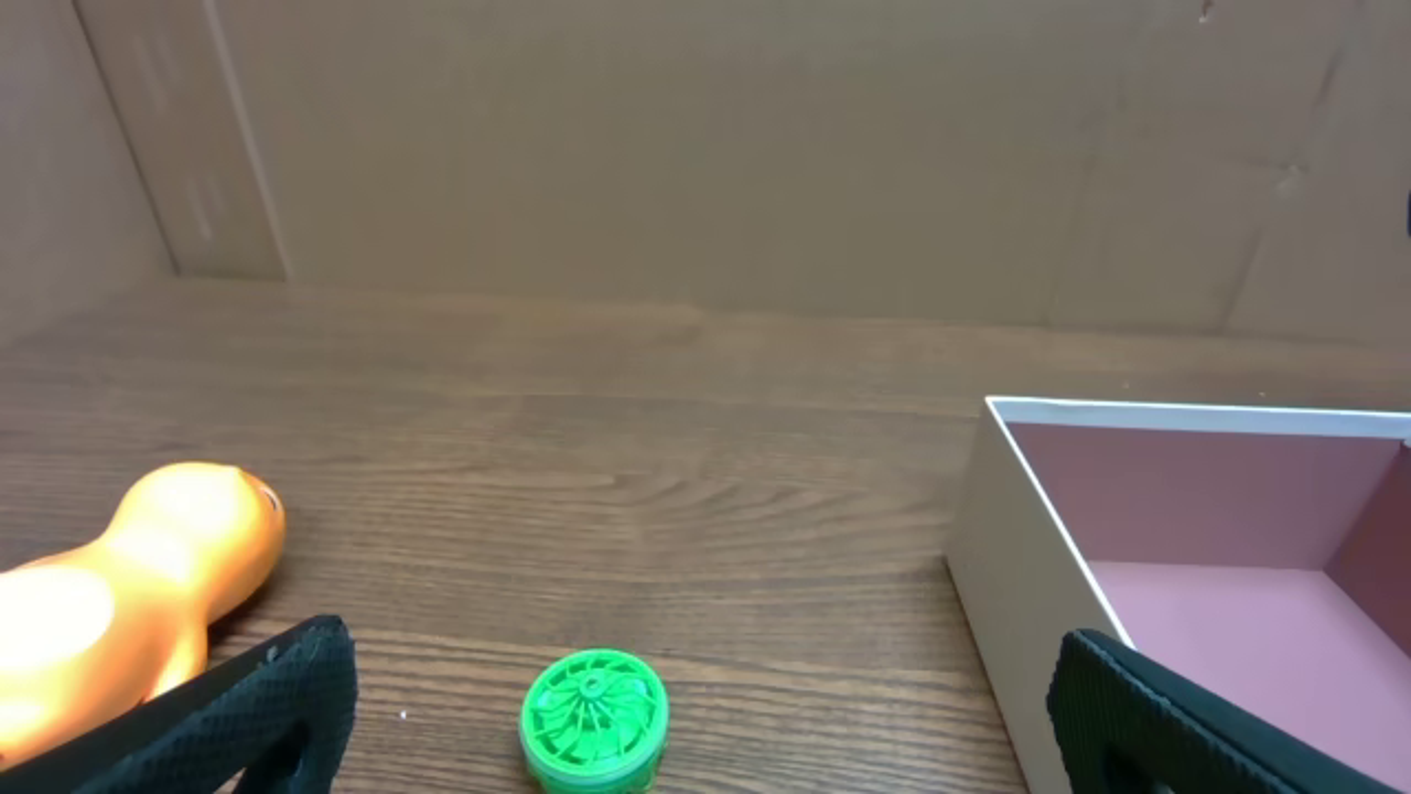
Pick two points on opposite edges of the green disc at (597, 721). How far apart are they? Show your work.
Real span ≈ 4.9 cm
Edges: (521, 721), (666, 721)
Apparent span = 666 - 521 = 145 px
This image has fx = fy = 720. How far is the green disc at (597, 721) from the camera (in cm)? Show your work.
Depth = focal length * real span / apparent span = 720 * 4.9 / 145 = 24.3 cm
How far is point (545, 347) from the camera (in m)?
0.538
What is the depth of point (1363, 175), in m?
0.521
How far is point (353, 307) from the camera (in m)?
0.590
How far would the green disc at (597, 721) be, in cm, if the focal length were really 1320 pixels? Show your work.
Depth = focal length * real span / apparent span = 1320 * 4.9 / 145 = 44.6 cm
